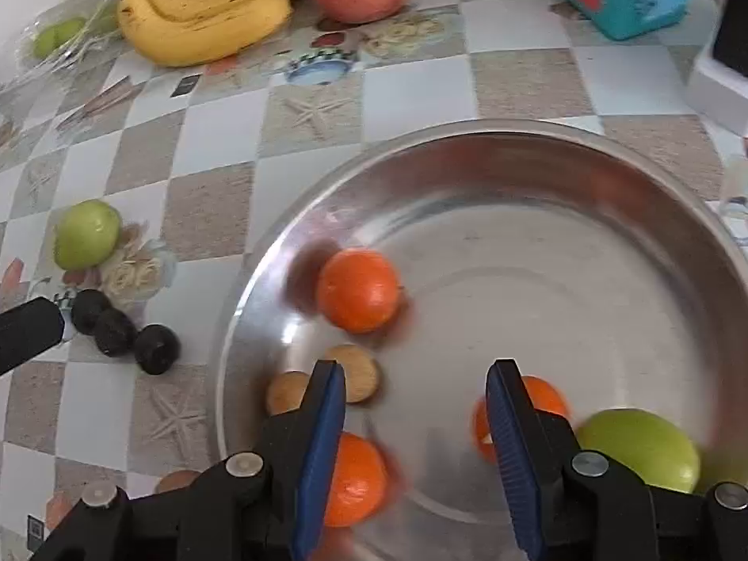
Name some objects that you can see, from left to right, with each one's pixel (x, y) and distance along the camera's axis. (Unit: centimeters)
1. green fruit: [51, 38]; 40.5 cm
2. black round fruit: [86, 307]; 24.1 cm
3. green fruit: [88, 232]; 25.4 cm
4. black round fruit: [114, 333]; 23.1 cm
5. black round fruit: [156, 348]; 22.1 cm
6. orange fruit: [358, 290]; 20.2 cm
7. orange fruit: [359, 483]; 16.6 cm
8. orange fruit: [543, 395]; 16.7 cm
9. green fruit: [643, 441]; 14.8 cm

